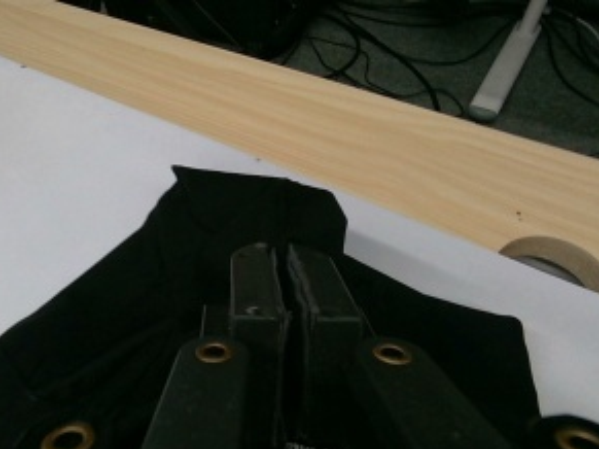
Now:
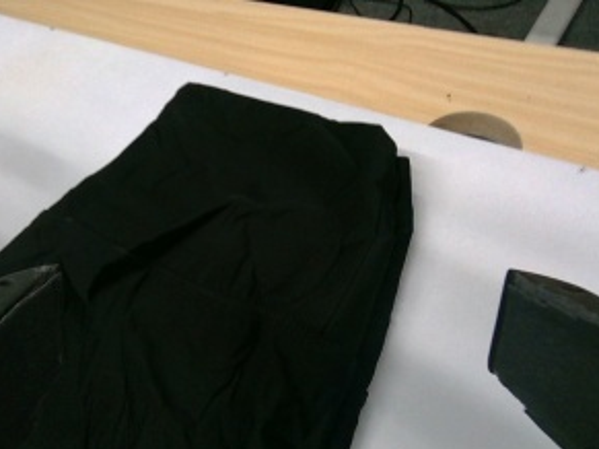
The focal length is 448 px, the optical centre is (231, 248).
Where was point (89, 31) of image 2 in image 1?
[67, 71]
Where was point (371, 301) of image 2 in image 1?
out of view
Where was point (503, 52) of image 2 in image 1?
[569, 167]
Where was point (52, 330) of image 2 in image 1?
on the gripper
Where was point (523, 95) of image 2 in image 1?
out of view
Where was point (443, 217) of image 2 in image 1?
[569, 398]
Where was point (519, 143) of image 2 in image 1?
out of view
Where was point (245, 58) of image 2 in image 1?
[268, 133]
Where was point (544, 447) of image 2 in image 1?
out of view
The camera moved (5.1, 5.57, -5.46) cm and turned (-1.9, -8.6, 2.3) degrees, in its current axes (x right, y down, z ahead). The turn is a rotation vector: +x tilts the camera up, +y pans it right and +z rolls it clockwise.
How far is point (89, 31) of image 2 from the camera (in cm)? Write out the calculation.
Match in image 1: (67, 71)
Lens distortion: small
With the camera's turn undone = (67, 71) rotated by (1.9, 8.6, -2.3) degrees = (131, 67)
Disparity in x = 131 − 89 = 42 px
Pixels from centre = 131 − 231 = -100 px
Depth = (focal length × move right − pixels from centre × move ahead) ÷ disparity = (448 × 5.1 − (-100) × (-5.46)) ÷ 42 = (2284.8 − 546) ÷ 42 = 1738.8 ÷ 42 = 41.4 cm
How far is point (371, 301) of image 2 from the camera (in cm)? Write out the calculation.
Match in image 1: out of view, so can't triangulate
Estimated depth ≈ 16.8 cm
